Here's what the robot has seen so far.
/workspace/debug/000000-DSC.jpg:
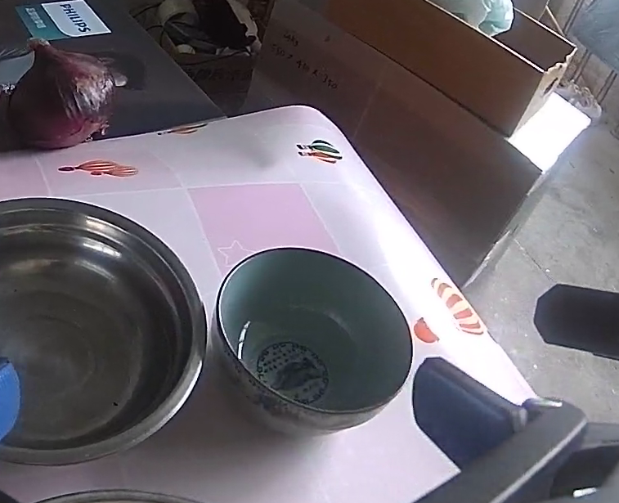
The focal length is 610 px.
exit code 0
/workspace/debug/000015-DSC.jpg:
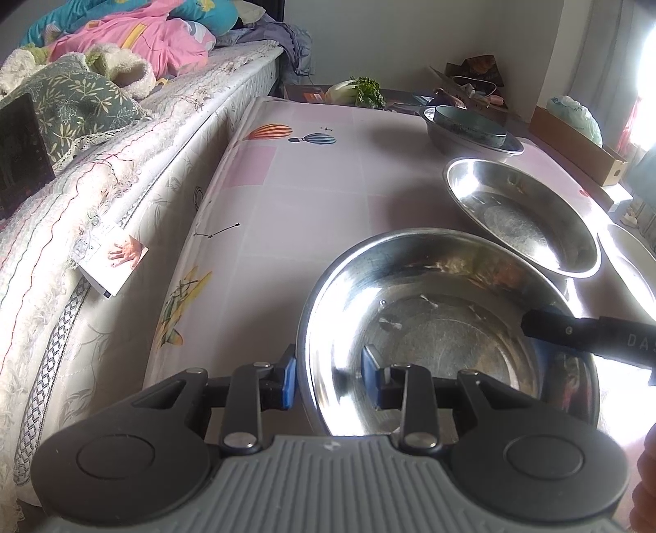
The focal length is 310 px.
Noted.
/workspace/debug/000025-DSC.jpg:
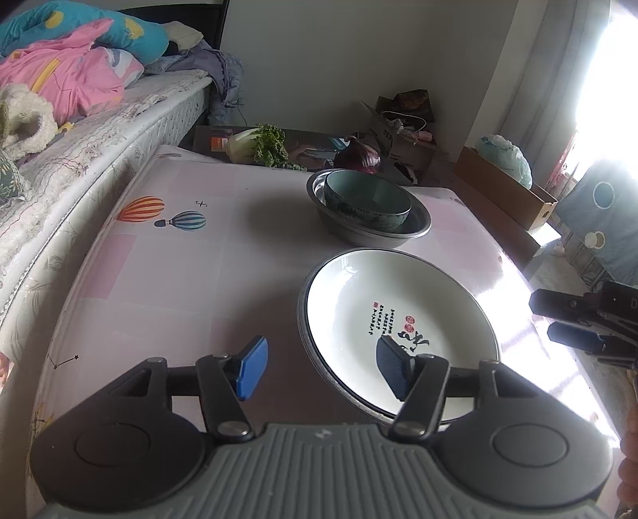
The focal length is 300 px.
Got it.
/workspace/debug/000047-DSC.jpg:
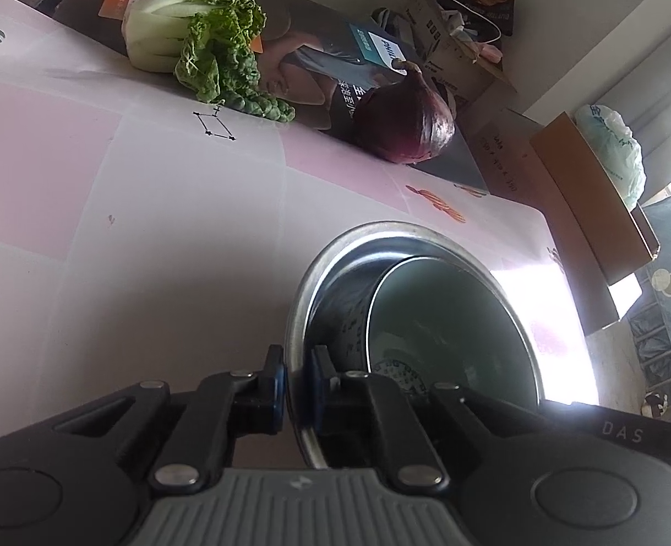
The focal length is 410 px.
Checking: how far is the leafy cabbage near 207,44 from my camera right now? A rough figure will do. About 10 in
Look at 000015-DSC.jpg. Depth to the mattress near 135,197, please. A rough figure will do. About 11 in
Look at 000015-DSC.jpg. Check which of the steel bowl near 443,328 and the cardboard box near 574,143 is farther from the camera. The cardboard box
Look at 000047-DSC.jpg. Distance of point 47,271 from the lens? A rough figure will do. About 6 in
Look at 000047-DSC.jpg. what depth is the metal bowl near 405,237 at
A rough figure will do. About 8 in
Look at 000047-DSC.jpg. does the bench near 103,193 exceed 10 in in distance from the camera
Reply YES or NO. NO
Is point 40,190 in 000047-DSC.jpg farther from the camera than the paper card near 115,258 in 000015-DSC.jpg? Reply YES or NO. NO
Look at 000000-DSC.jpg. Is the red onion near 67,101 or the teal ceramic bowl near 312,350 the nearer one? The teal ceramic bowl
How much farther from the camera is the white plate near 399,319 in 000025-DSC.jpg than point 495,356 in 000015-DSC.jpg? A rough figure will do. 4 in
